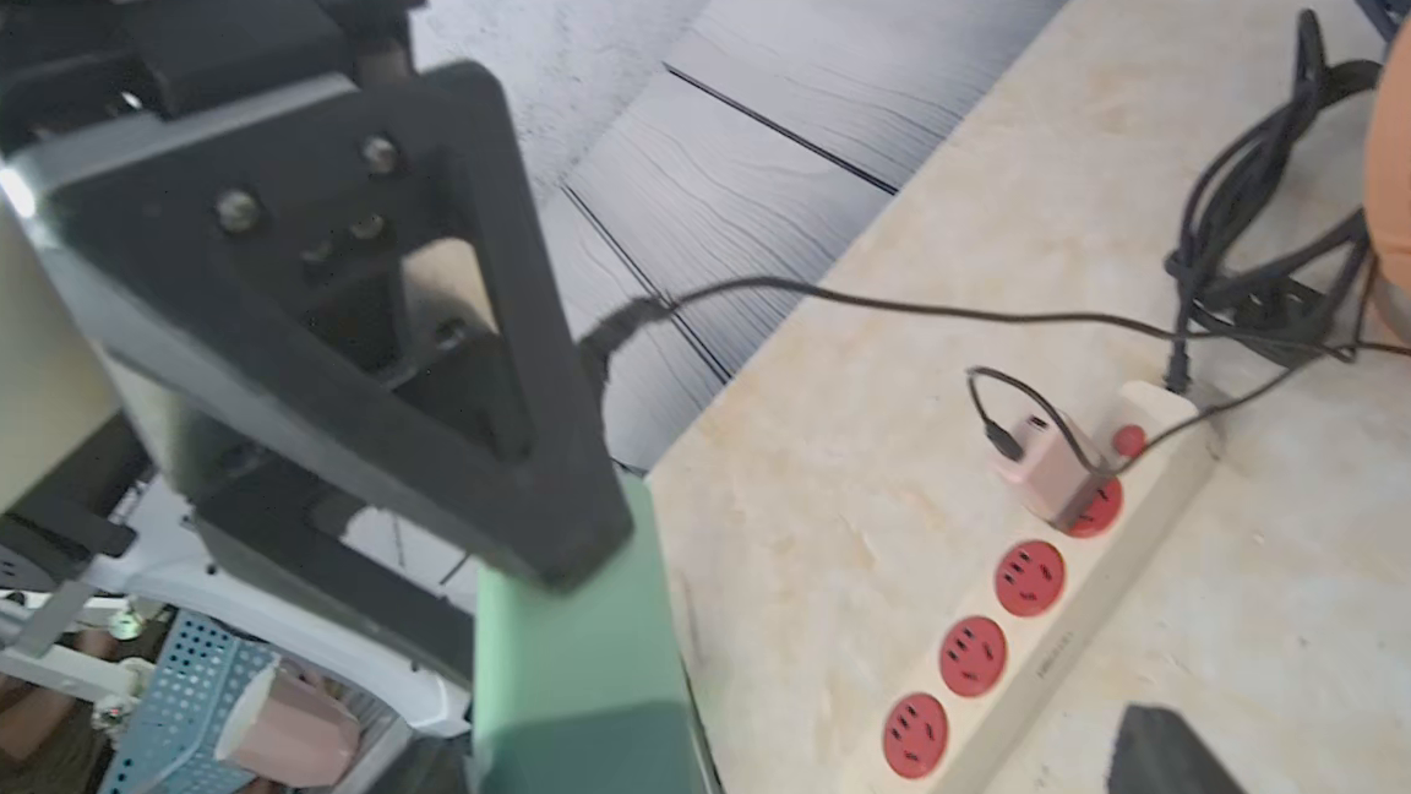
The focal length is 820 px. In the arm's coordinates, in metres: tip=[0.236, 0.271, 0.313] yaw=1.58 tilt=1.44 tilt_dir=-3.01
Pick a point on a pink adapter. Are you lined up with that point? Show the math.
Pink adapter: pixel (1051, 461)
Where the gripper would land if lowered vertically: below the image
Error right in the image ≈ -0.024 m
Error up in the image ≈ 0.215 m
Image right, in the arm's axes = (cos(yaw), sin(yaw)) = (cos(1.58), sin(1.58)) = (-0.009, 1.000)
Image up, in the arm's axes = (-sin(yaw), cos(yaw)) = (-1.000, -0.009)
Move = error right * image right + error up * image up = -0.024 * (-0.009, 1.000) + 0.215 * (-1.000, -0.009) = (-0.215, -0.026) m
New position = tip + move = (0.236, 0.271) + (-0.215, -0.026) = (0.021, 0.245) m
Distance to move = sqrt((-0.215)^2 + (-0.026)^2) = 0.217 m
Lined up (within 0.02 m)? 0.217 >= 0.02, so no
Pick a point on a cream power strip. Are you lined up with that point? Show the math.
Cream power strip: pixel (1040, 638)
Where the gripper would land if lowered vertically: below the image
Error right in the image ≈ -0.068 m
Error up in the image ≈ 0.169 m
Image right, in the arm's axes = (cos(yaw), sin(yaw)) = (cos(1.58), sin(1.58)) = (-0.009, 1.000)
Image up, in the arm's axes = (-sin(yaw), cos(yaw)) = (-1.000, -0.009)
Move = error right * image right + error up * image up = -0.068 * (-0.009, 1.000) + 0.169 * (-1.000, -0.009) = (-0.168, -0.070) m
New position = tip + move = (0.236, 0.271) + (-0.168, -0.070) = (0.068, 0.201) m
Distance to move = sqrt((-0.168)^2 + (-0.070)^2) = 0.182 m
Lined up (within 0.02 m)? 0.182 >= 0.02, so no
